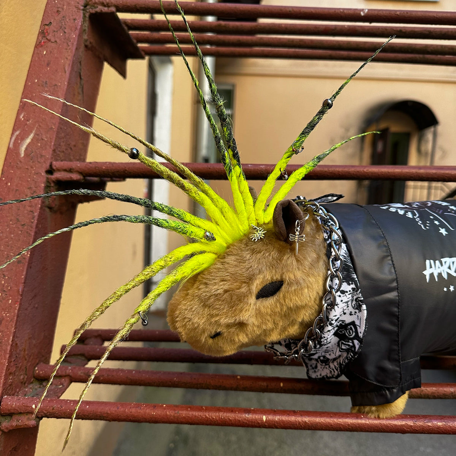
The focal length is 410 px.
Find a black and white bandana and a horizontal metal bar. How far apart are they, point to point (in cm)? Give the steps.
Black and white bandana: pixel (336, 328), depth ≈ 43.2 cm
Horizontal metal bar: pixel (207, 380), depth ≈ 46.4 cm
Gap across the image ≈ 15.1 cm
Depth gap = 46.4 − 43.2 = 3.2 cm
Distance = √(gap across the image² + depth gap²) = √(15.1² + 3.2²) = 15.4 cm
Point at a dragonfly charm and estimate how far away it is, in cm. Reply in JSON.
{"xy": [296, 234], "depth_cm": 41.0}
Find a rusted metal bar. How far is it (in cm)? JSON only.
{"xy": [175, 355], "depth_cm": 52.0}
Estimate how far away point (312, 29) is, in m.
0.564
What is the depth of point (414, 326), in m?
0.438
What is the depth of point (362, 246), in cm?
44.0
